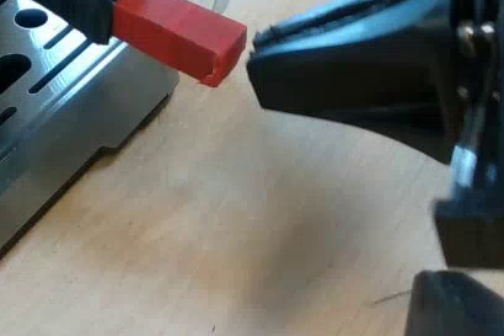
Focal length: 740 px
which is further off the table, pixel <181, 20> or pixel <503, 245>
pixel <503, 245>
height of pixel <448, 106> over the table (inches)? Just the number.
7
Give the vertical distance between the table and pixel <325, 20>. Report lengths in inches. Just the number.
7
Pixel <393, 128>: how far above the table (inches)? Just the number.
6
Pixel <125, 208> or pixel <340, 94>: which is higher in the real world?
pixel <340, 94>
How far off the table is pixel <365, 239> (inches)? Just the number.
0
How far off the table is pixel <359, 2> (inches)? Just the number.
7
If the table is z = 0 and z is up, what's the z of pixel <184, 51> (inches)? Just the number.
6
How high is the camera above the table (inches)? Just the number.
13
